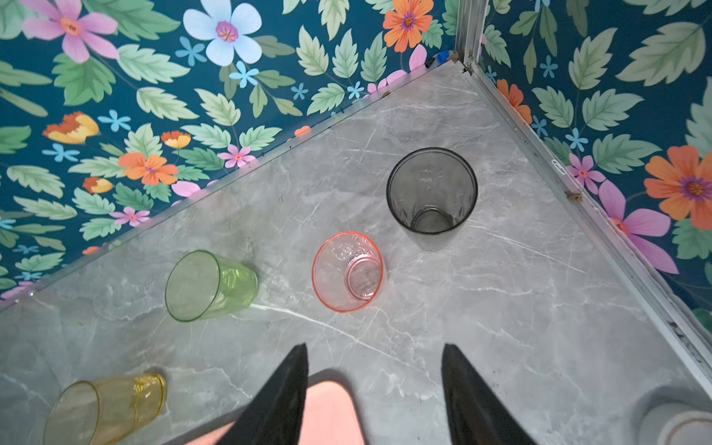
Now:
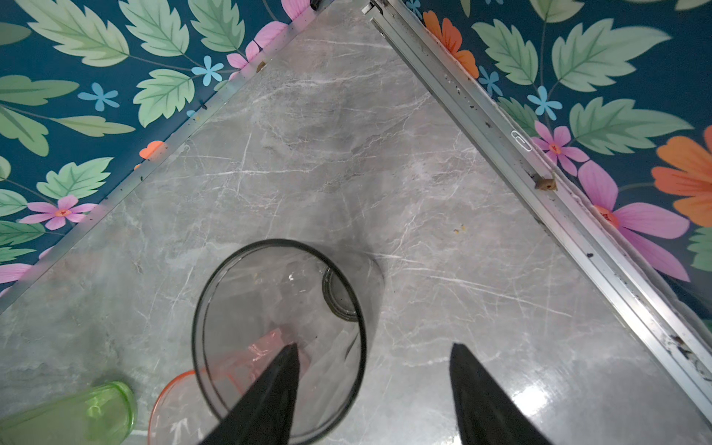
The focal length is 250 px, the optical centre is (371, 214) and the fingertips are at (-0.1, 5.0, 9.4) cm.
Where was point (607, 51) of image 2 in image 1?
[613, 106]
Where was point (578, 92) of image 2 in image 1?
[597, 131]
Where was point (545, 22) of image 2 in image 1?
[579, 89]
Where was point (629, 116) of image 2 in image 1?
[627, 145]
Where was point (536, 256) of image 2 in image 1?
[563, 230]
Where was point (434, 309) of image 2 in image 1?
[487, 254]
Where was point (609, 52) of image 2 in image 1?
[614, 106]
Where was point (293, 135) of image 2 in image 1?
[404, 134]
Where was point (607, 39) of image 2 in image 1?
[613, 99]
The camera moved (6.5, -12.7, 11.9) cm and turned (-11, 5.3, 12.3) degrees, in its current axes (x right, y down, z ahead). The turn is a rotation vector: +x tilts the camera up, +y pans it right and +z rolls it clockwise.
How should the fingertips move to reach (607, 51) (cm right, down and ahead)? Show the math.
Same point in image 1: (613, 106)
Lens distortion: small, but non-square pixels can throw off triangulation
Estimated depth ≈ 15.9 cm
Right of the camera ≈ 15.0 cm
Down from the camera ≈ -9.8 cm
Offset = (right, down, depth) - fingertips = (15.0, -9.8, 15.9) - (-0.1, 5.0, 9.4) = (15.1, -14.8, 6.5) cm
Between the fingers? no
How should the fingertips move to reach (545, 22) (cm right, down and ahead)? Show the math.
Same point in image 1: (579, 89)
Lens distortion: small, but non-square pixels can throw off triangulation
Estimated depth ≈ 18.1 cm
Right of the camera ≈ 12.6 cm
Down from the camera ≈ -13.1 cm
Offset = (right, down, depth) - fingertips = (12.6, -13.1, 18.1) - (-0.1, 5.0, 9.4) = (12.7, -18.1, 8.7) cm
Between the fingers? no
